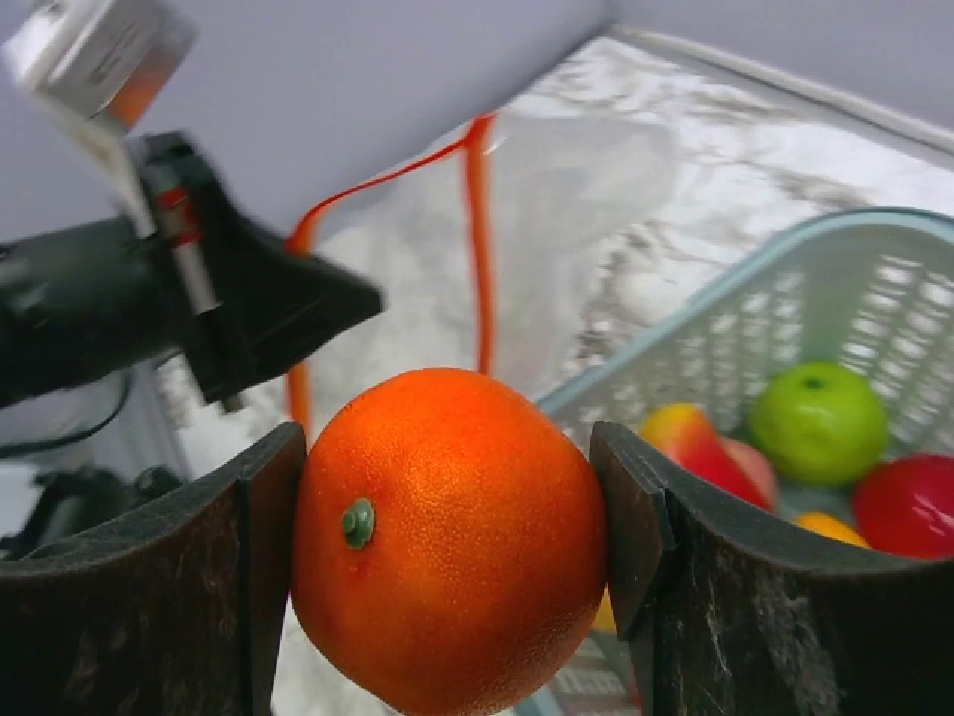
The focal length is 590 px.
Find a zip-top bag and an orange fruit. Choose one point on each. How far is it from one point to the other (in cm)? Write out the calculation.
Zip-top bag: at (596, 209), depth ≈ 59.6 cm
Orange fruit: at (449, 560), depth ≈ 10.6 cm
Gap across the image ≈ 22.7 cm
Depth gap = 59.6 - 10.6 = 49.0 cm
Total distance = √(gap across the image² + depth gap²) = √(22.7² + 49.0²) = 54.0 cm
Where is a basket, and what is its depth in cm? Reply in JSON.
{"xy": [880, 246], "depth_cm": 29.9}
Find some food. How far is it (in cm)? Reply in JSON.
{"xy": [819, 422], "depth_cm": 34.2}
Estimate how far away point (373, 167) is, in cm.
73.1
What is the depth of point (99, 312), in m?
0.208
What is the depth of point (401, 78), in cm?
68.1
